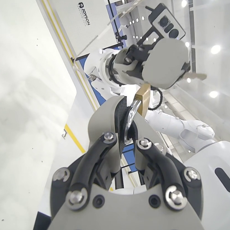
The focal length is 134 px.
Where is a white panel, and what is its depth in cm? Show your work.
Pixel: (79, 18)
Edge pixels: (60, 19), (105, 3)
Size in pixels = √((105 - 60)² + (19 - 3)²) = 48 px
True size ≈ 94.4 cm
Depth = focal length · true size / size in pixels = 134 · 94.4 / 48 = 263.5 cm
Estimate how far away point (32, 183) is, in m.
0.262
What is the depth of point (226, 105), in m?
7.533
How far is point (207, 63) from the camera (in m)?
7.839
